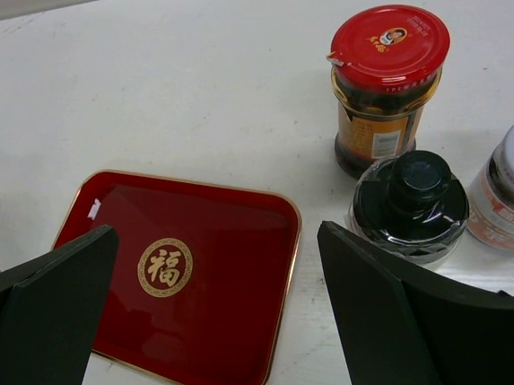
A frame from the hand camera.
* **measured depth of the red tray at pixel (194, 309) (inches):** 11.9
* **the gold emblem L/R of the jaws:** left
* **the red tray left or right of hand:** left
* **the jar at pixel (389, 50) sideways correction (inches; positive means left):** -3.9
